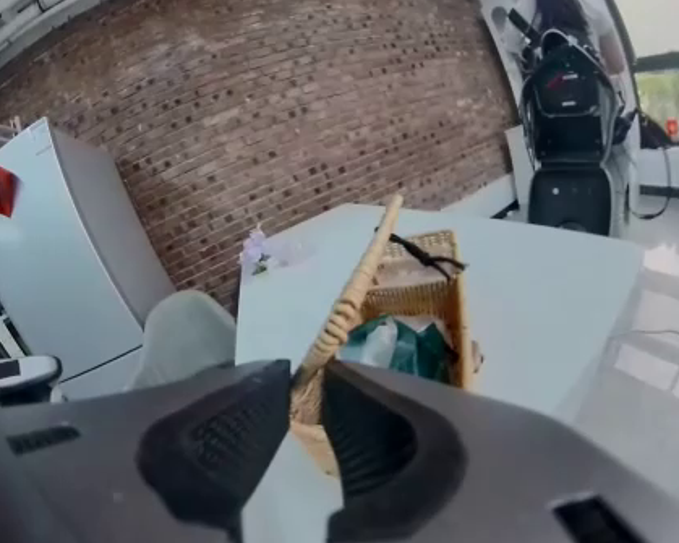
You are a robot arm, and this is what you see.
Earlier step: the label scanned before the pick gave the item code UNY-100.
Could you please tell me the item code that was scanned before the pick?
UNY-100

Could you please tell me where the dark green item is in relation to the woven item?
Inside the woven basket

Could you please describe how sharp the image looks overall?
The image looks somewhat soft and blurry, with little fine detail.

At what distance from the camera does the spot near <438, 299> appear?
27.2 centimetres

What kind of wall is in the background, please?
A brick wall

